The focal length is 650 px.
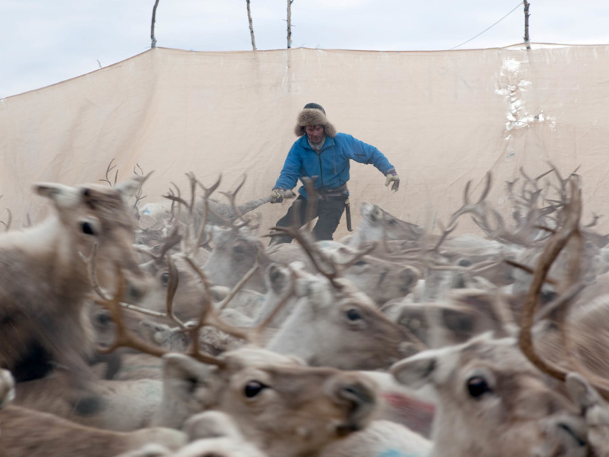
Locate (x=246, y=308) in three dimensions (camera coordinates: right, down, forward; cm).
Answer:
(-35, 48, 395)

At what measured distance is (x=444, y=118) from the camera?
914cm

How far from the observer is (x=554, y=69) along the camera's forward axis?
352 inches

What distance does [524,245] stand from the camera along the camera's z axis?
4.11m

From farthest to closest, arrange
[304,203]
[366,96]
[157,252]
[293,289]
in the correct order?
1. [366,96]
2. [304,203]
3. [157,252]
4. [293,289]

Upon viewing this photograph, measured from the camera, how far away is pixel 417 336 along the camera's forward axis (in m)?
2.82

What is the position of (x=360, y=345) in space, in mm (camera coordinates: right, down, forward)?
(235, 489, 2740)

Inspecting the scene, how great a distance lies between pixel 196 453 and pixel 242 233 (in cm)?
370

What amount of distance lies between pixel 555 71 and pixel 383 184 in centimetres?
279

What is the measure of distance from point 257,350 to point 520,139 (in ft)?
24.5

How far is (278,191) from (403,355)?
4123 millimetres

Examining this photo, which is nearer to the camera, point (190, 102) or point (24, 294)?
point (24, 294)

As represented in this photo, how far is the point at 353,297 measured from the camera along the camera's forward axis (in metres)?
2.87

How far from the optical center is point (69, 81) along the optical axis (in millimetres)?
9629

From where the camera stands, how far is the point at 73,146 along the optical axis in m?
9.35

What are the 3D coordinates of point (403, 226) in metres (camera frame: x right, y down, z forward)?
(0.94, -0.02, 6.23)

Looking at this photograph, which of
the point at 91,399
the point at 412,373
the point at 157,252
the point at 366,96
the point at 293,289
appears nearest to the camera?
the point at 412,373

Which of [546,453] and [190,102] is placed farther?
[190,102]

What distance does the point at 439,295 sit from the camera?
345 cm

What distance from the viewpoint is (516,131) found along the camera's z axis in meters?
8.87

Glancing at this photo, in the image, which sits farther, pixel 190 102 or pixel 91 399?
pixel 190 102

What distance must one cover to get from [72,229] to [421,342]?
155 centimetres

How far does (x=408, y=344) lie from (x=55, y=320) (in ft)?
4.79
